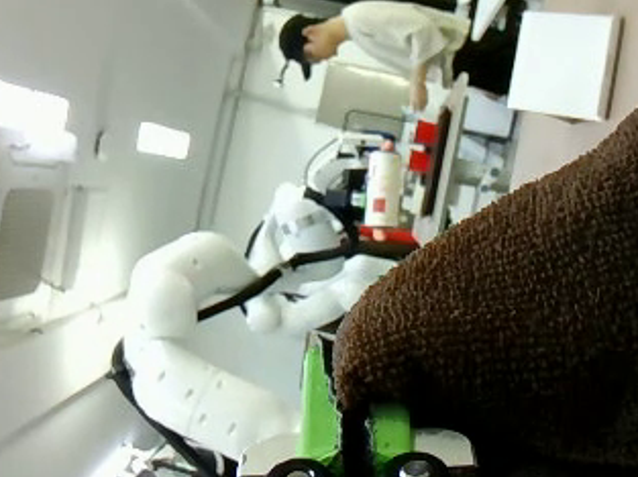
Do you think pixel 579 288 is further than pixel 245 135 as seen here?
No

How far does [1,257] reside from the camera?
3011 millimetres

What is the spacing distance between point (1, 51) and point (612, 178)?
2.92 meters

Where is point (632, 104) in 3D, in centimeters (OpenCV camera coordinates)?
(28.0, -11.5, 61.9)

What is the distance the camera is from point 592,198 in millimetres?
117

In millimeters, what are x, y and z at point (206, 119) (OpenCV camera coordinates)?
(-835, -878, 5456)

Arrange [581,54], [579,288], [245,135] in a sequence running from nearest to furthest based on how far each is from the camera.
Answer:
[579,288], [581,54], [245,135]

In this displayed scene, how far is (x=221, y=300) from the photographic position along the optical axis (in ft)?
4.05

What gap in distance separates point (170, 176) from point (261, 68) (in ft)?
4.19

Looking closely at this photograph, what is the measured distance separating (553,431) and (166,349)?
1.01 metres

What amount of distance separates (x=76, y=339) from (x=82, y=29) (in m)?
1.70

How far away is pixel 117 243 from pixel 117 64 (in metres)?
1.09

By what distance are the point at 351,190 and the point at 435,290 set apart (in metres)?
1.14

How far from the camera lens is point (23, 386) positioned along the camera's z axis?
3.40m

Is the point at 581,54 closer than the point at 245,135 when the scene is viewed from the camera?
Yes

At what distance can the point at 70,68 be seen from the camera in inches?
127.58

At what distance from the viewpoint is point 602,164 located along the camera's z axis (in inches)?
4.73

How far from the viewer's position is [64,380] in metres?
3.86

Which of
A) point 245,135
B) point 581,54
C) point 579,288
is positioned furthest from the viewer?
point 245,135

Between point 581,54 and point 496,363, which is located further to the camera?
point 581,54

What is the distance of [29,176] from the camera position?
3.11 metres

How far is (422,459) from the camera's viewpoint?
0.11 m

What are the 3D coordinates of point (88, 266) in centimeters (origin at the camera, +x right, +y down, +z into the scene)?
(-125.3, 16.3, 394.6)
